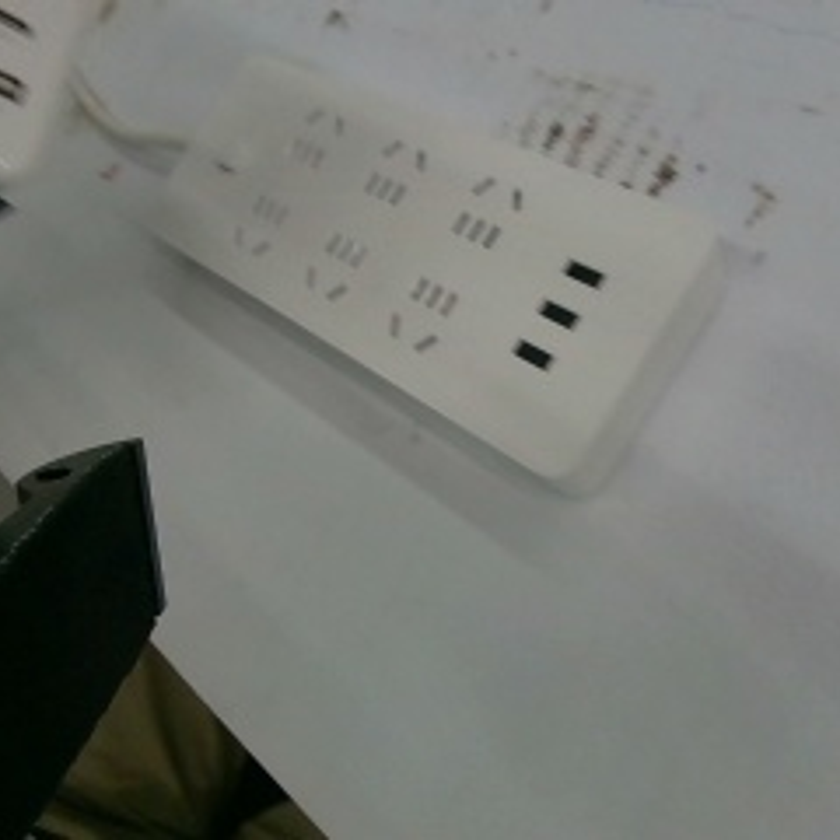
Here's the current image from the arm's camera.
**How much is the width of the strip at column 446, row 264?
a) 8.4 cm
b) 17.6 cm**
a

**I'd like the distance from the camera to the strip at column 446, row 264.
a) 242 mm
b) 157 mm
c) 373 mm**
a

